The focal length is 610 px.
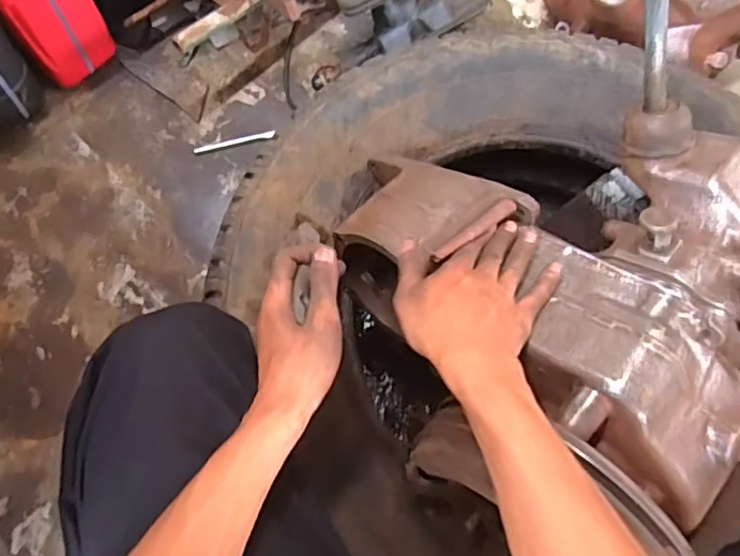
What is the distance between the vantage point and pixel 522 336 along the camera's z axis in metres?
0.48

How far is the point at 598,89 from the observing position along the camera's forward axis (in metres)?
0.71

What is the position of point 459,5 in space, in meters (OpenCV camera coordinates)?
(0.119, -0.366, 0.789)

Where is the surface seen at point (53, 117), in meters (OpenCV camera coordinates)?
(-0.486, -0.247, 0.879)

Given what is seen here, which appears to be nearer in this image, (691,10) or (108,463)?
(108,463)

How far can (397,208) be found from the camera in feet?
1.85

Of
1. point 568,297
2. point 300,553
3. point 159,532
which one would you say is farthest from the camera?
point 568,297

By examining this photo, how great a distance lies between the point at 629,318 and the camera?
48.9 cm

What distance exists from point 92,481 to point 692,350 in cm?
46.4

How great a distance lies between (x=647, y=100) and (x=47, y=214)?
0.76 metres

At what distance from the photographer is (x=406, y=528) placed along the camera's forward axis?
0.58 m

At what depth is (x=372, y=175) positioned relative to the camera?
0.69 metres

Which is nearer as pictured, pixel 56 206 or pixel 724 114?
pixel 724 114

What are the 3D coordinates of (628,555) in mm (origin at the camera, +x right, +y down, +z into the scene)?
(124, 132, 326)

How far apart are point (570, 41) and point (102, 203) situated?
654mm

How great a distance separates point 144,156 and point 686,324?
0.71m

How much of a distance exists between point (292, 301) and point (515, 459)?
0.18 meters

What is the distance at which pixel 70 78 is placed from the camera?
876mm

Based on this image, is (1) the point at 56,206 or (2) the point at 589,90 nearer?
(2) the point at 589,90

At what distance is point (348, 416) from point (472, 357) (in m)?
0.24

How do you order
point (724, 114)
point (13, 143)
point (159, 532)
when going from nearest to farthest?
point (159, 532), point (724, 114), point (13, 143)

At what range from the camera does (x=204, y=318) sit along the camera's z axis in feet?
1.71

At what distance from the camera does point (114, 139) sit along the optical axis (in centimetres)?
86.9
